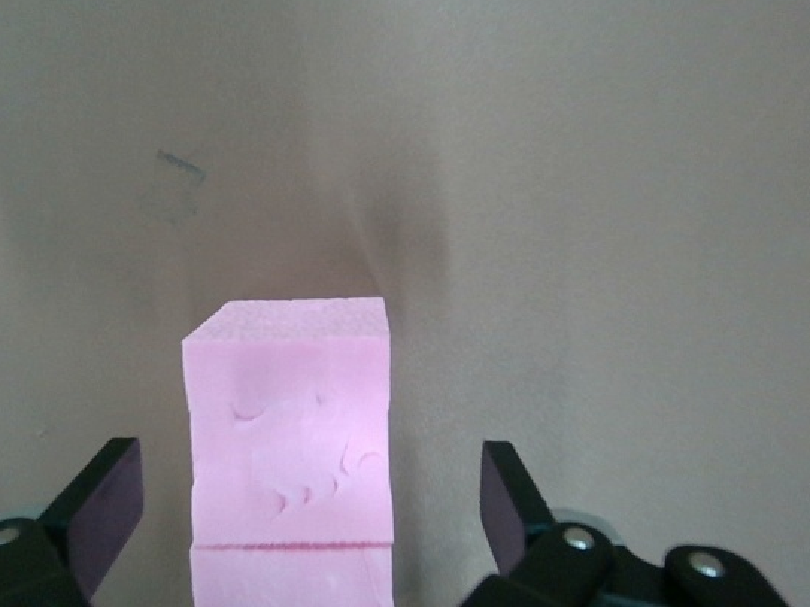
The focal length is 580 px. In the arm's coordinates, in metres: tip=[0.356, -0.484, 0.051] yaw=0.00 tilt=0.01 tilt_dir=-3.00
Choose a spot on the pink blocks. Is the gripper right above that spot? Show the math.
Pink blocks: at (290, 406)
Going straight down, the gripper lands at: (311, 474)
Gap right in the image: about -0.005 m
Gap up in the image: about 0.022 m
Image right, in the arm's axes = (cos(yaw), sin(yaw)) = (cos(0.00), sin(0.00)) = (1.000, 0.000)
Image up, in the arm's axes = (-sin(yaw), cos(yaw)) = (0.000, 1.000)
Move = gap right * image right + gap up * image up = -0.005 * (1.000, 0.000) + 0.022 * (0.000, 1.000) = (-0.005, 0.022) m
New position = tip + move = (0.356, -0.484) + (-0.005, 0.022) = (0.351, -0.462) m
Distance to move = sqrt((-0.005)^2 + 0.022^2) = 0.023 m
Lined up (within 0.02 m)? 0.023 >= 0.02, so no
